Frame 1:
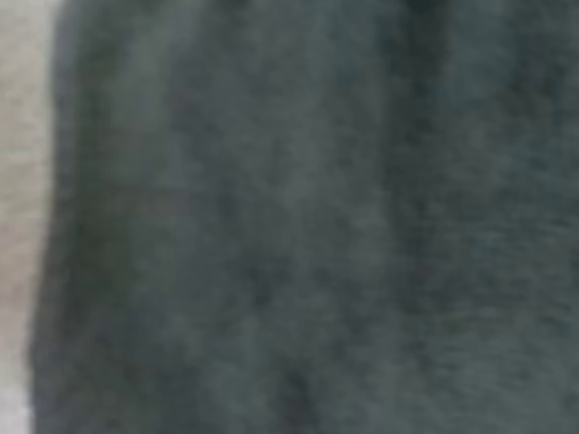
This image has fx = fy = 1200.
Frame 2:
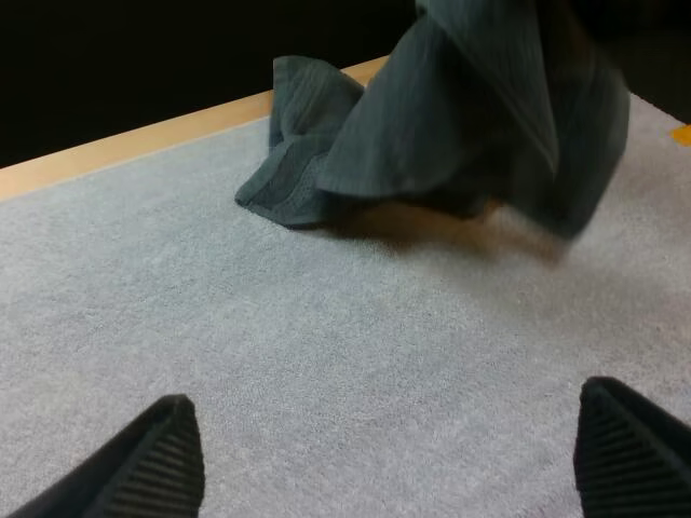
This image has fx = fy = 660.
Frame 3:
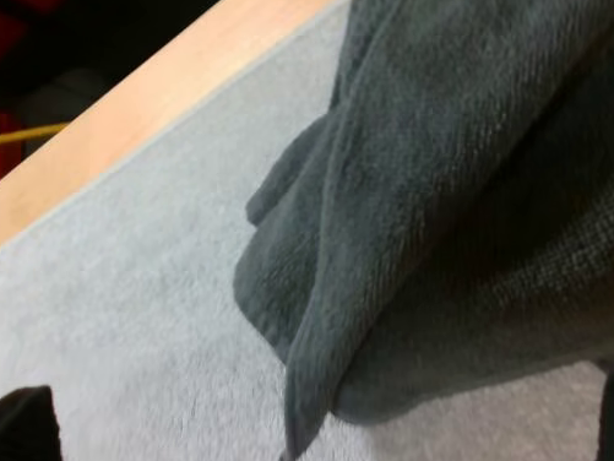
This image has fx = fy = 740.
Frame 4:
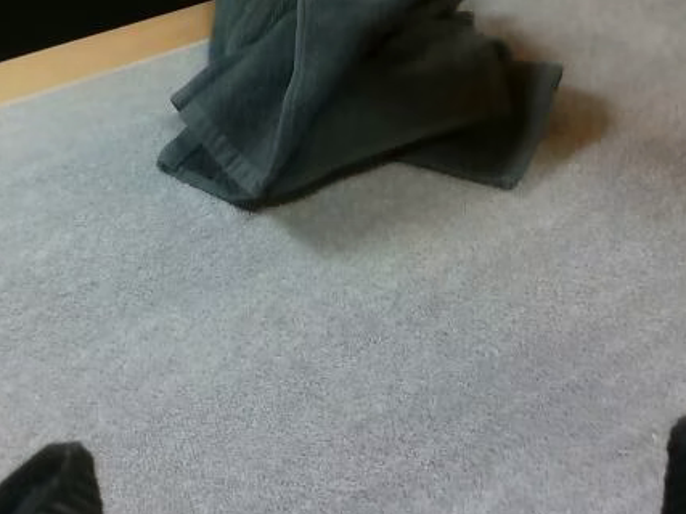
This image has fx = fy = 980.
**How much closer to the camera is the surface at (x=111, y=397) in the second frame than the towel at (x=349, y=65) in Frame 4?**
12.6 centimeters

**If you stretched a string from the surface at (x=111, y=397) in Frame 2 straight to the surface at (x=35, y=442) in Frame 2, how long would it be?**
5.6 centimeters

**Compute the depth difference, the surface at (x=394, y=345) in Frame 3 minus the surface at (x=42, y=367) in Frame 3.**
-29.1 centimeters

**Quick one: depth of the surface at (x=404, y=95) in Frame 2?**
46.7 centimeters

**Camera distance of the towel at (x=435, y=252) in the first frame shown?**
25.5 centimeters

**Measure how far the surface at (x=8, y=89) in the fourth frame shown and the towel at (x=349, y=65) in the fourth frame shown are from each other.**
26.8 centimeters

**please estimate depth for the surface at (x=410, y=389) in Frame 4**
51.4 centimeters

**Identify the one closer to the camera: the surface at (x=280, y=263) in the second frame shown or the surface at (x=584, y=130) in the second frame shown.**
the surface at (x=584, y=130) in the second frame shown

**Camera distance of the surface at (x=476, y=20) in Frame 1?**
24.9 centimeters

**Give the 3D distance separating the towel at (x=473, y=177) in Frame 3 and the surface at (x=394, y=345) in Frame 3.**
6.6 centimeters

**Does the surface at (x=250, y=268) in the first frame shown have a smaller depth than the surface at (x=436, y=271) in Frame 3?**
no

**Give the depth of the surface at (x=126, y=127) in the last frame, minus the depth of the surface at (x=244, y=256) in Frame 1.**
37.0 centimeters

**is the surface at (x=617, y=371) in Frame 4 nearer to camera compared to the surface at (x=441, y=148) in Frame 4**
yes

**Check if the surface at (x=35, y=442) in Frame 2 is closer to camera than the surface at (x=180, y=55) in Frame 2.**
yes

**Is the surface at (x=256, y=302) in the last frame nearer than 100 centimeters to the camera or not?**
yes

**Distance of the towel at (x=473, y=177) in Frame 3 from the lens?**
24.8 centimeters

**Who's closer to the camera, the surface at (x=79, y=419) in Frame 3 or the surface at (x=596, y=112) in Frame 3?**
the surface at (x=596, y=112) in Frame 3

